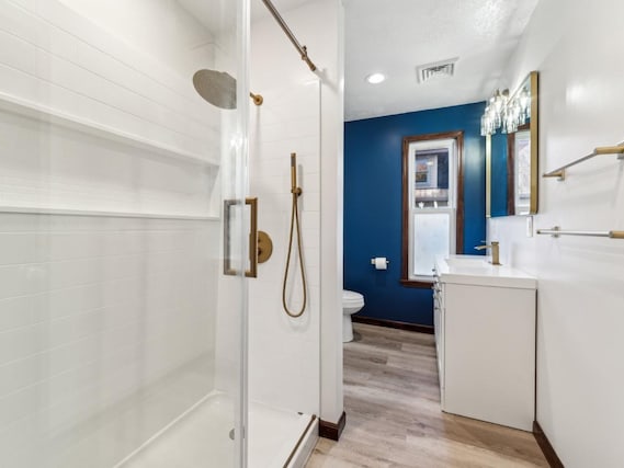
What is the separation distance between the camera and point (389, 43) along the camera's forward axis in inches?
83.2

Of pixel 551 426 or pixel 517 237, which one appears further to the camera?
pixel 517 237

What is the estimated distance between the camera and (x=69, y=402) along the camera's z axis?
3.48 feet

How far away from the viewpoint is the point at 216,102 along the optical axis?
4.08ft

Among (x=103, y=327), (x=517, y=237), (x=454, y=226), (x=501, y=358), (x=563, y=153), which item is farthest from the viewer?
(x=454, y=226)

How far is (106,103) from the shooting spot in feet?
3.77

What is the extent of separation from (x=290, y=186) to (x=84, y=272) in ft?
3.48

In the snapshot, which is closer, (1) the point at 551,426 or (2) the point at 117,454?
(2) the point at 117,454

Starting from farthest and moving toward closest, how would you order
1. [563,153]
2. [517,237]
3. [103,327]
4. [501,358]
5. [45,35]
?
[517,237]
[501,358]
[563,153]
[103,327]
[45,35]

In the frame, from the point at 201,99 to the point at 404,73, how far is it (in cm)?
193

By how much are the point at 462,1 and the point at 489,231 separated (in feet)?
6.72

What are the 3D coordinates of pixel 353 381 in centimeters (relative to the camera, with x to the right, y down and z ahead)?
(31, 112, 222)

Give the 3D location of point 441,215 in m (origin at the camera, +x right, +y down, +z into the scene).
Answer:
(1.44, -0.21, 3.33)

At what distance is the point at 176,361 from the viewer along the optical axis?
4.56 feet

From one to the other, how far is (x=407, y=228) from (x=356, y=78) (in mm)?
1671

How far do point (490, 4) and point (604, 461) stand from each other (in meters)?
2.30

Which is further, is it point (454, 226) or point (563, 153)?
point (454, 226)

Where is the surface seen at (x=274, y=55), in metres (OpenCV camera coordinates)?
(-0.24, -1.11, 1.79)

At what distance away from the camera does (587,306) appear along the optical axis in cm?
122

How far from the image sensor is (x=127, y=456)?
123cm

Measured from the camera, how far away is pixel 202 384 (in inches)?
53.5

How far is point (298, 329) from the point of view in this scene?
169 cm

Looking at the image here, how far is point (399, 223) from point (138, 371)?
2.87 meters
